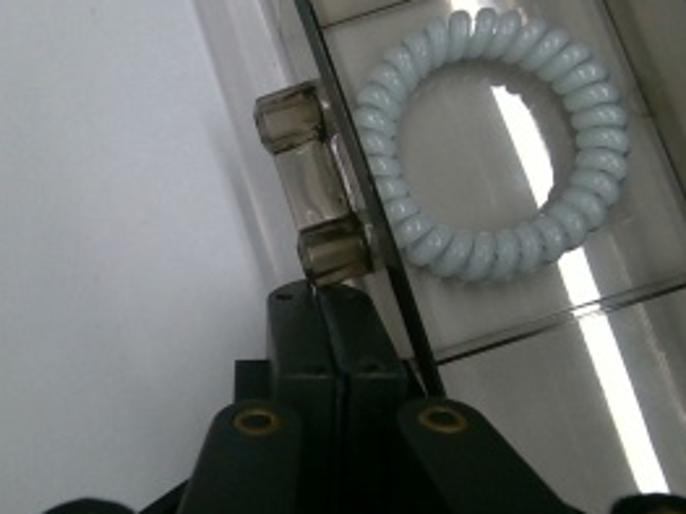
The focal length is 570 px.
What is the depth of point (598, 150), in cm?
11.2
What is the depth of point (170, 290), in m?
0.112
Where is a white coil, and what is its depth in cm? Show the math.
Location: (502, 254)
Opposite edges: (451, 15), (542, 263)
Size in pixels = √((542 - 451)² + (263 - 15)²) = 264 px
Physical size ≈ 5.3 cm
Depth = focal length · physical size / size in pixels = 570 · 5.3 / 264 = 11.4 cm
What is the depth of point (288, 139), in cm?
9.8
